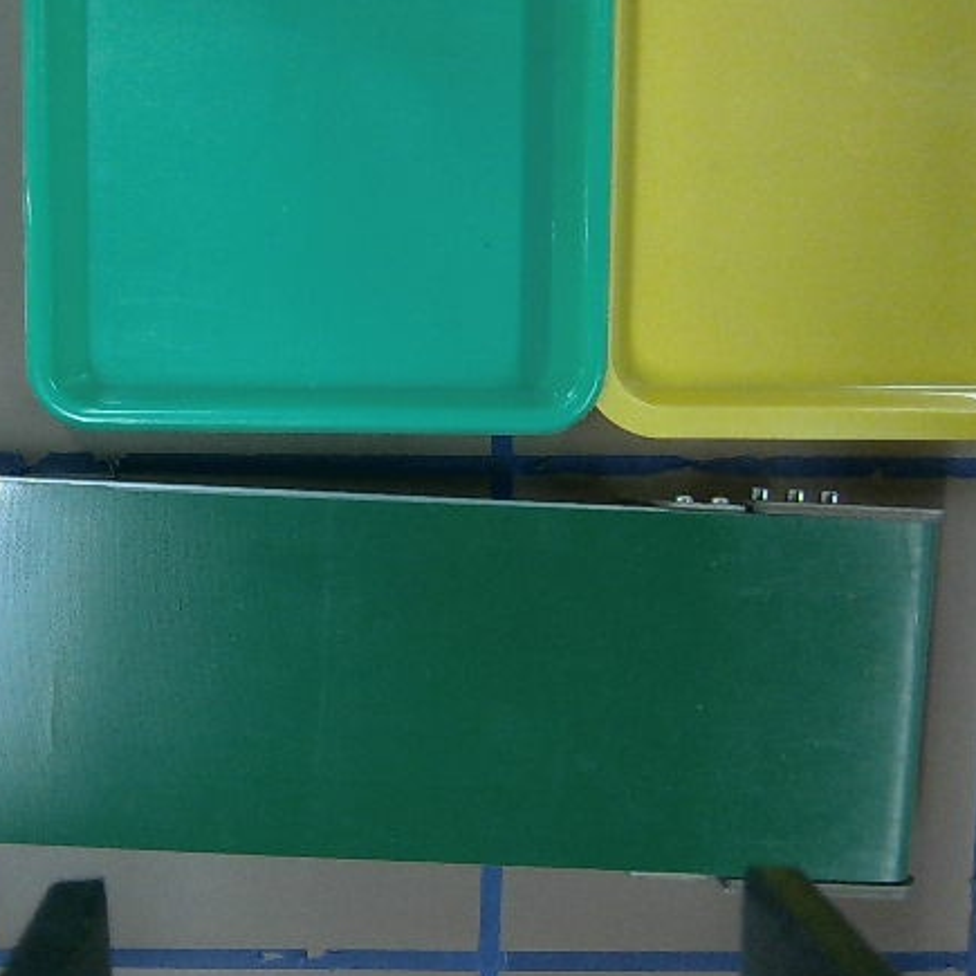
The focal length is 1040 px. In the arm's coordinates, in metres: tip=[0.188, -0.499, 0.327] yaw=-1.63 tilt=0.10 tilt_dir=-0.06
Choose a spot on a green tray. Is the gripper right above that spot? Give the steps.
Green tray: at (319, 200)
Where the gripper would land: (373, 658)
Gap right in the picture: about -0.019 m
Gap up in the picture: about 0.199 m
Picture right, in the arm's axes = (cos(yaw), sin(yaw)) = (cos(-1.63), sin(-1.63)) = (-0.059, -0.998)
Picture up, in the arm's axes = (-sin(yaw), cos(yaw)) = (0.998, -0.059)
Move = gap right * picture right + gap up * picture up = -0.019 * (-0.059, -0.998) + 0.199 * (0.998, -0.059) = (0.200, 0.007) m
New position = tip + move = (0.188, -0.499) + (0.200, 0.007) = (0.388, -0.492) m
Distance to move = sqrt(0.200^2 + 0.007^2) = 0.200 m
Lined up (within 0.02 m)? 0.200 >= 0.02, so no
